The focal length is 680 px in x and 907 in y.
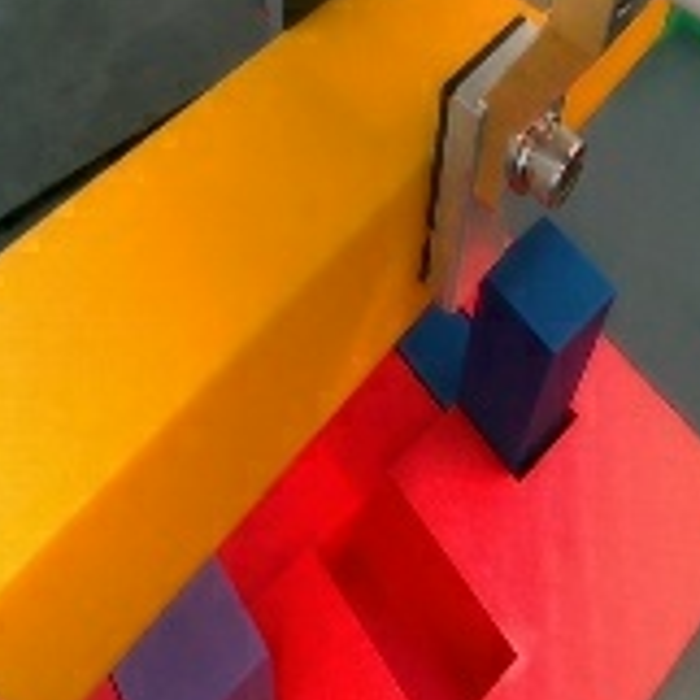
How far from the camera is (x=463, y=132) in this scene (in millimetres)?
107

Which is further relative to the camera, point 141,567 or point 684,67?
point 684,67

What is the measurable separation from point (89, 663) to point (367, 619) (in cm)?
17.1

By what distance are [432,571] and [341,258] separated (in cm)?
15.1

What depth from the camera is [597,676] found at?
0.213m

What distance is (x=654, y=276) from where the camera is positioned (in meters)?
0.360

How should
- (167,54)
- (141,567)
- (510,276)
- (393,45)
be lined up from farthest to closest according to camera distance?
(167,54)
(510,276)
(393,45)
(141,567)

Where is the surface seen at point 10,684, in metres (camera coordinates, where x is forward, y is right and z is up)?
(0.091, -0.045, -0.034)

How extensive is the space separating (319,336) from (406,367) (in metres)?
0.163

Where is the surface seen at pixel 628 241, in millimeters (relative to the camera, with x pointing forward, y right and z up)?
(371, 151, 44)

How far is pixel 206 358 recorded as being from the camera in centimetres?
9.6

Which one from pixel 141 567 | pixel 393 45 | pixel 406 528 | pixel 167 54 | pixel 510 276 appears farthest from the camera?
pixel 167 54

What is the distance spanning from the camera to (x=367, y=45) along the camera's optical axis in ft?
0.422

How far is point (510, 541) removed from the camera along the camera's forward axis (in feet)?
0.759

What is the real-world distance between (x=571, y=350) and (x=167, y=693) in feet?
0.440

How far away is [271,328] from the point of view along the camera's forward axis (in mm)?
102

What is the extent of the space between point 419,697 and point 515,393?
9.5 centimetres

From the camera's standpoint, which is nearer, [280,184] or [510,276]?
[280,184]

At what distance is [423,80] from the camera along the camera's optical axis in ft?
0.410

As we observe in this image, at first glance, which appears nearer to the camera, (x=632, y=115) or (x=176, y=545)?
(x=176, y=545)

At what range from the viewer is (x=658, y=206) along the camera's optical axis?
0.384 meters

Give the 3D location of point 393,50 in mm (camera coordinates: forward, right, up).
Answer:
(128, 8, 43)

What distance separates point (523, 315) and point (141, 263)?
13.1 cm
